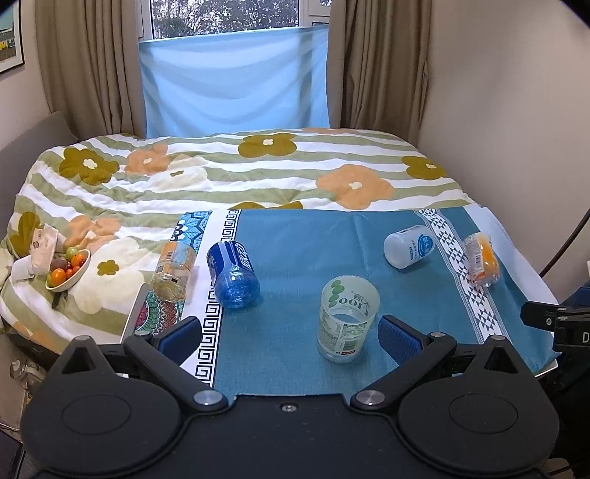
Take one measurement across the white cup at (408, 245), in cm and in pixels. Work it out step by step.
True size ≈ 5.8 cm
Edge pixels: (403, 229), (415, 263)
Size in the image = sqrt((415 - 403)^2 + (263 - 229)^2) = 36 px
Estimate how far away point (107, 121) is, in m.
1.211
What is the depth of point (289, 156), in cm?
110.1
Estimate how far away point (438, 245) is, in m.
0.488
